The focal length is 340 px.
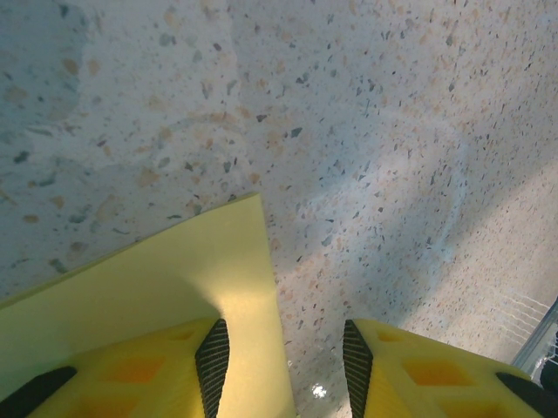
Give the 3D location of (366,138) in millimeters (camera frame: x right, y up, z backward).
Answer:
(27, 22, -106)

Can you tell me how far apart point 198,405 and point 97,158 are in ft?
0.174

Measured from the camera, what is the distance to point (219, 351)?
0.289 ft

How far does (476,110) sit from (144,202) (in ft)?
0.474

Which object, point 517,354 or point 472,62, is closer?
point 472,62

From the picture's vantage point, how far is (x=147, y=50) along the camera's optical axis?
0.060m

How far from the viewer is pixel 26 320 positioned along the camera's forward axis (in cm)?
6.2

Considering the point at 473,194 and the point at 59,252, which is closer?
the point at 59,252

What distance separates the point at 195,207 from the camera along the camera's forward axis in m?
0.077

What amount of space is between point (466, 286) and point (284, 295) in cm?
16.1

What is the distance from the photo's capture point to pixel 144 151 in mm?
66

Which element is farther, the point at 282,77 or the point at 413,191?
the point at 413,191

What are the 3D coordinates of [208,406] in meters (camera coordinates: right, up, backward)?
(-0.016, -0.046, -0.078)

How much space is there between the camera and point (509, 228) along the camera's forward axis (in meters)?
0.234

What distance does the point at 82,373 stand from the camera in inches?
2.37

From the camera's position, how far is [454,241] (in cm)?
17.8

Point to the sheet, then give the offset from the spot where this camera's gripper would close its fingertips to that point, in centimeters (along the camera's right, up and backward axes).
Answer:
(174, 279), offset (-2.5, 1.8, 1.5)

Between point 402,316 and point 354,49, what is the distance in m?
0.129
